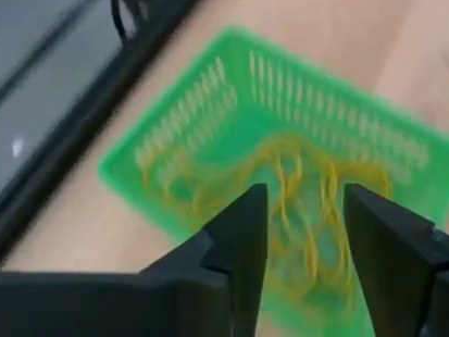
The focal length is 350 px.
Operator: What's the along-axis gap between the gripper tips and the green basket @ <283, 175> in m? Just the number.
Robot: 0.105
Operator: What lateral correction lines the TCP up with the green basket @ <283, 175> in m? Just the number. Positive means right.
Robot: -0.005
